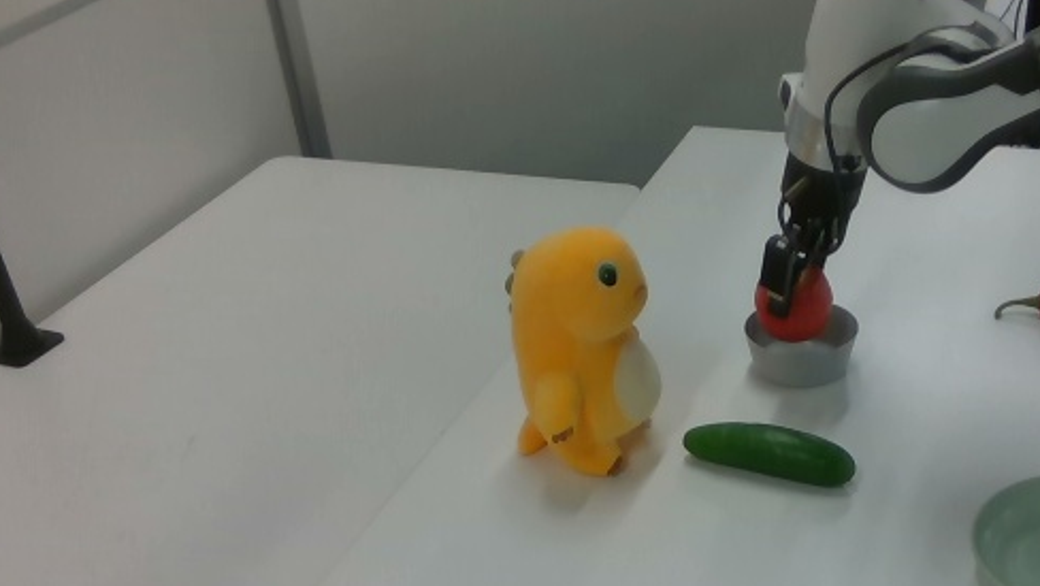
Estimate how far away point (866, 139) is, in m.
1.039
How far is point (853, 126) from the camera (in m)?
1.127
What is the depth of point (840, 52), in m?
1.080
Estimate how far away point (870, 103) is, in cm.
102.8
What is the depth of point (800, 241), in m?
1.228
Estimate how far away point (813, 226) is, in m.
1.228
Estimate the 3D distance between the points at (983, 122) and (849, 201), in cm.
22.3
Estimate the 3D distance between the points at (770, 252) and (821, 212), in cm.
5.9
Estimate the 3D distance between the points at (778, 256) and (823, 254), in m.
0.113
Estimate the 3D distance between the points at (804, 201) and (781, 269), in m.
0.067
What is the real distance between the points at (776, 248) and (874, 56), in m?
0.202
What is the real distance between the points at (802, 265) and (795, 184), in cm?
8.6
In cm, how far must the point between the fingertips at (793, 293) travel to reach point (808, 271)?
3.3
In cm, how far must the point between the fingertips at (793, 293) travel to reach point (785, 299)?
4.4
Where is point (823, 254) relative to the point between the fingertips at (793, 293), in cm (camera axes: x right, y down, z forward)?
2.9, -3.7, -1.0
